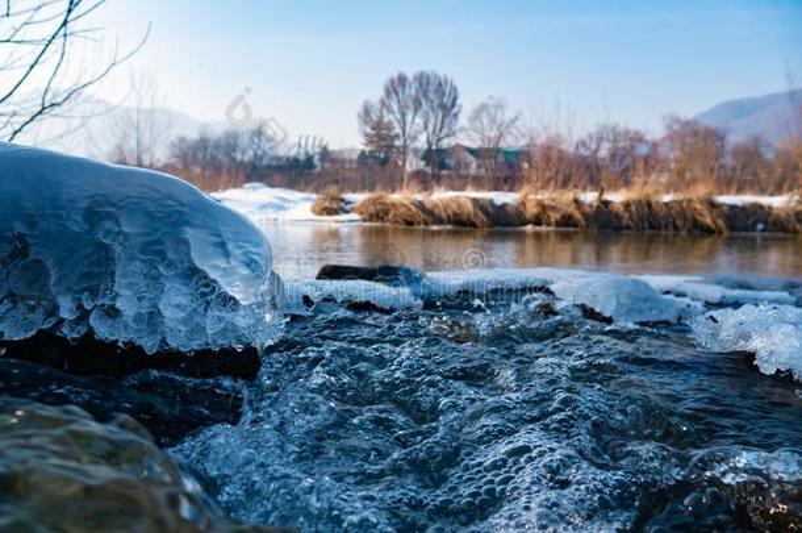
[request] Guess how far the spot at pixel (154,224) is from the lens. Answer in a sentence.
[reply] Looking through the camera, the spot at pixel (154,224) is about 1.78 metres away.
[request] Guess how far the large ice chunk near (623,299) is from the lens. Answer in a sentence.
[reply] Looking through the camera, the large ice chunk near (623,299) is about 2.71 metres away.
[request] Guess how far the dark rock in water near (371,274) is from the lens. Answer in a sentence.
[reply] Looking through the camera, the dark rock in water near (371,274) is about 3.14 metres away.
[request] Guess how far the spot at pixel (601,305) is from the lens. Answer in a sentence.
[reply] Looking through the camera, the spot at pixel (601,305) is about 2.70 metres away.
[request] Guess how far the spot at pixel (226,291) is from the lens. Answer in a sentence.
[reply] Looking through the camera, the spot at pixel (226,291) is about 1.81 metres away.
[request] Guess how far the spot at pixel (42,324) is from the lens. Answer in a sentence.
[reply] Looking through the camera, the spot at pixel (42,324) is about 1.67 metres away.
[request] Report the point-to-point distance between the large ice chunk near (623,299) and the spot at pixel (154,224). Answer in a sentence.
[reply] The straight-line distance between the large ice chunk near (623,299) and the spot at pixel (154,224) is 1.74 metres.
[request] How far off is the spot at pixel (42,324) from the dark rock in water near (371,274)? Answer in a sentence.
[reply] The direct distance between the dark rock in water near (371,274) and the spot at pixel (42,324) works out to 1.63 metres.
